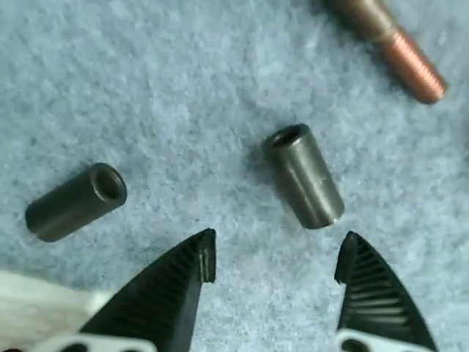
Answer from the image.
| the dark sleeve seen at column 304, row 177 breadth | 1.7 centimeters |
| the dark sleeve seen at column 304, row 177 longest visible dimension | 3.8 centimeters |
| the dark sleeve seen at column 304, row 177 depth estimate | 11.2 centimeters |
